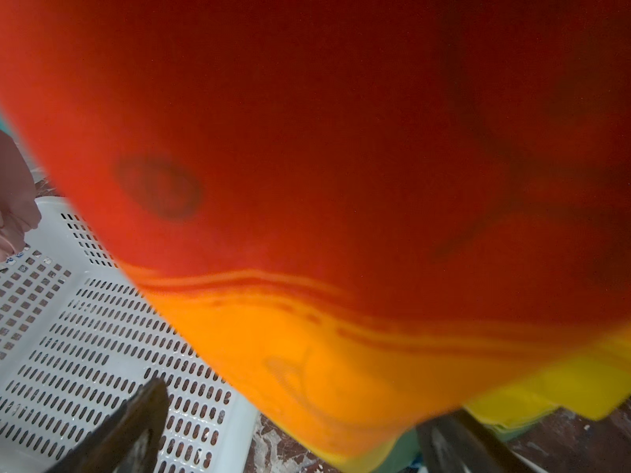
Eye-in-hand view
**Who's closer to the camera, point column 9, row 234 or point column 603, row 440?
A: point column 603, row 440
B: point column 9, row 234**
B

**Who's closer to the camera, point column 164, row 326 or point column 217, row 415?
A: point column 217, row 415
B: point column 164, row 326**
A

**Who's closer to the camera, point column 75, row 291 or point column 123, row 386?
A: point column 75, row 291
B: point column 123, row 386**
B

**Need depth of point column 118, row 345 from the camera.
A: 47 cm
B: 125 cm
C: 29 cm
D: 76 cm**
C

